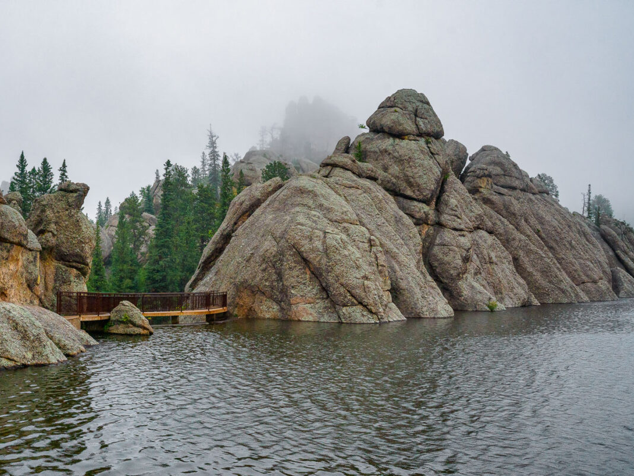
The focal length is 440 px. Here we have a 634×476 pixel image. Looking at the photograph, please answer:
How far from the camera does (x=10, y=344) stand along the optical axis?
1995cm

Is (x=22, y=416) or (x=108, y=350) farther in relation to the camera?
(x=108, y=350)

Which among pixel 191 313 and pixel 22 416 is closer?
pixel 22 416

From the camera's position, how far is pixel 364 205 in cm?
5318

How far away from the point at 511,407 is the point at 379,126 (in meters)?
59.1

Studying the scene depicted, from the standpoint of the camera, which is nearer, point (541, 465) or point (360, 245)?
point (541, 465)

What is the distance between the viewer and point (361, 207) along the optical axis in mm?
52766

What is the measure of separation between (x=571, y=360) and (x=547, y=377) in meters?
5.45

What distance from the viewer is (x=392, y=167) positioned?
65.0 m

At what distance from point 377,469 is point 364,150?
61081mm

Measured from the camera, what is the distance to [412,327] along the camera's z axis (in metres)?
38.1

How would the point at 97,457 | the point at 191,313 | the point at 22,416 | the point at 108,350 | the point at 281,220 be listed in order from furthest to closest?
the point at 281,220, the point at 191,313, the point at 108,350, the point at 22,416, the point at 97,457

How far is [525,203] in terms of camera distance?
3176 inches

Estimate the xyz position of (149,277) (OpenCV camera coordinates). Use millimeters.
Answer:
(-29579, 6902, 76891)

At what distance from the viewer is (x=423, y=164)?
64.3m

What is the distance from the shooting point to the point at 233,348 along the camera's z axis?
2644 centimetres

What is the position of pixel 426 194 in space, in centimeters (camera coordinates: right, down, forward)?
(1574, -624, 6343)

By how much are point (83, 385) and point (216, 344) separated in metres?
11.2

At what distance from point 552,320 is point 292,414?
39271mm

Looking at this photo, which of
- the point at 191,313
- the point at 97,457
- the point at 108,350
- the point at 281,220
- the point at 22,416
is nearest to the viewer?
the point at 97,457

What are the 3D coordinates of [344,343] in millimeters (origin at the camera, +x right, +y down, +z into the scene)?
(1793, 6979, 29212)

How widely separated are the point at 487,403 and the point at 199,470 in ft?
35.4

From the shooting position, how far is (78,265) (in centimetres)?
3526
